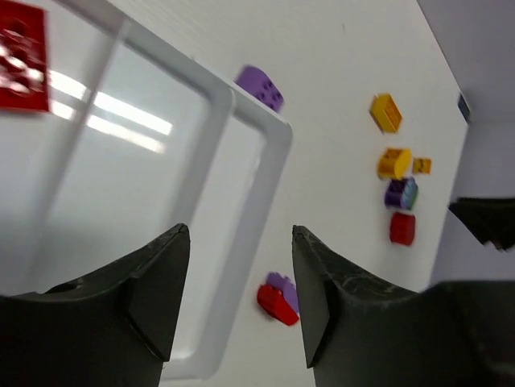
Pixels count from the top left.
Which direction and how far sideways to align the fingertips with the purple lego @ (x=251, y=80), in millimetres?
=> Centering the tool tip on the purple lego @ (x=251, y=80) calls for a sideways translation of 4 millimetres to the right.
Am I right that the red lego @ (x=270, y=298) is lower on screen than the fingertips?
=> Yes.
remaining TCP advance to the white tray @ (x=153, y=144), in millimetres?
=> The along-axis distance from the fingertips to the white tray works out to 127 millimetres.
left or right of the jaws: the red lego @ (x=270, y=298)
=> In the photo, the red lego @ (x=270, y=298) is found to the right of the gripper.
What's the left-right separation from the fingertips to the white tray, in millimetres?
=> The left-right offset of the white tray with respect to the end effector is 81 millimetres to the left.
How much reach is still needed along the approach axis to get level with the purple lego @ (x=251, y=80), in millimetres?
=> Depth-wise, along the approach, the purple lego @ (x=251, y=80) lies in front of the fingers by 214 millimetres.
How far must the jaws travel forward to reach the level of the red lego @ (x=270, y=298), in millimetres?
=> Projected onto the approach axis, the distance from the fingertips to the red lego @ (x=270, y=298) comes to 63 millimetres.
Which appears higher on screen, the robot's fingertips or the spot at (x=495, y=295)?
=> In the shot, the robot's fingertips appear higher than the spot at (x=495, y=295).
